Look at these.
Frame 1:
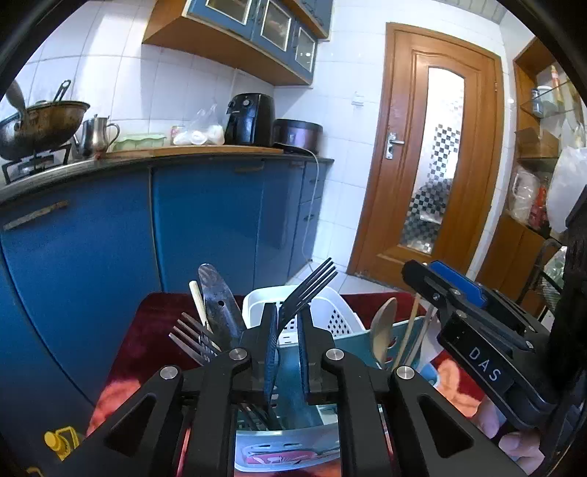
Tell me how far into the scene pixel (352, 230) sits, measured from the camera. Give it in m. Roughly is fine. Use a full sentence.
The distance from the camera to pixel (352, 230) is 1.5 metres.
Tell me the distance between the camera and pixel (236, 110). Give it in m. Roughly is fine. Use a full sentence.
Pixel (236, 110) appears at a camera distance of 0.9 metres.
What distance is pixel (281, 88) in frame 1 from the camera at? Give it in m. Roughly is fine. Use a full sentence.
The estimated depth of pixel (281, 88) in frame 1 from the camera is 1.4 metres.
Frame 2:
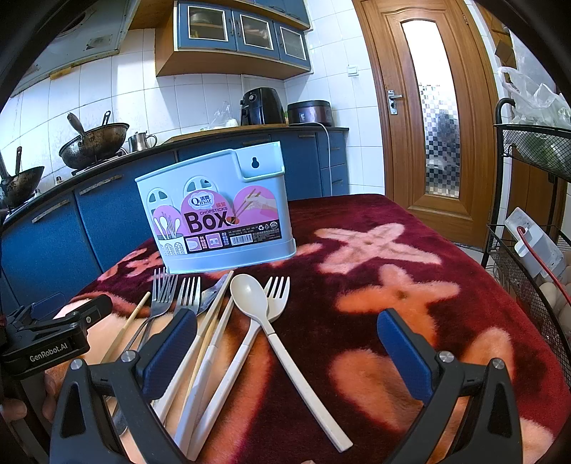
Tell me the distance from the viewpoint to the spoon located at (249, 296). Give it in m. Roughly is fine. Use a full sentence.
Measured from the camera, the spoon located at (249, 296) is 0.2 metres away.
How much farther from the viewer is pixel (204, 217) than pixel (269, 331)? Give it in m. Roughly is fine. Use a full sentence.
The distance from the camera to pixel (204, 217) minus the distance to pixel (269, 331) comes out to 0.1 metres.
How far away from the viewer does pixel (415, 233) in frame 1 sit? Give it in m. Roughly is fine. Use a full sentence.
The camera is separated from pixel (415, 233) in frame 1 by 1.3 metres.
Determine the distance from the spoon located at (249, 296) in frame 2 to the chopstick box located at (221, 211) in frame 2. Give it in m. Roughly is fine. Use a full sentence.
The segment joining the spoon located at (249, 296) in frame 2 and the chopstick box located at (221, 211) in frame 2 has a length of 0.1 metres.
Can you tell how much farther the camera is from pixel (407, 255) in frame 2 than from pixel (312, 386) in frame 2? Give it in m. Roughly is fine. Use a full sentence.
Behind pixel (312, 386) in frame 2, at a greater camera distance, sits pixel (407, 255) in frame 2, by 0.1 metres.
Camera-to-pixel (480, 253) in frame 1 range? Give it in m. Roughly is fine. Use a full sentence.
From the lens, pixel (480, 253) in frame 1 is about 1.1 metres away.
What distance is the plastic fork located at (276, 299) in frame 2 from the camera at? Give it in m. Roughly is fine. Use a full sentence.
In camera coordinates, the plastic fork located at (276, 299) in frame 2 has a depth of 0.2 metres.
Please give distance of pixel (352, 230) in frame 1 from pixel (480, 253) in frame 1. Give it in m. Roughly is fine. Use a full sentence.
The vector from pixel (352, 230) in frame 1 to pixel (480, 253) in frame 1 has a length of 0.9 metres.
